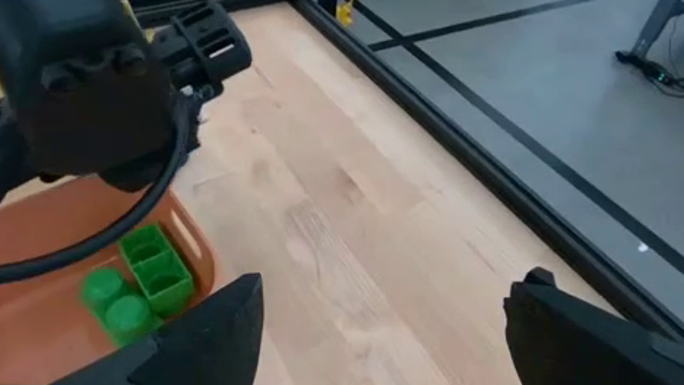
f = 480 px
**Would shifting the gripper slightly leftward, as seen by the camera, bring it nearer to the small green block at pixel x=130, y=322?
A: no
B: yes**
B: yes

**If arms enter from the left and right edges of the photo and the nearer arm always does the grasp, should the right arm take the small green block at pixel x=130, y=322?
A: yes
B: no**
B: no

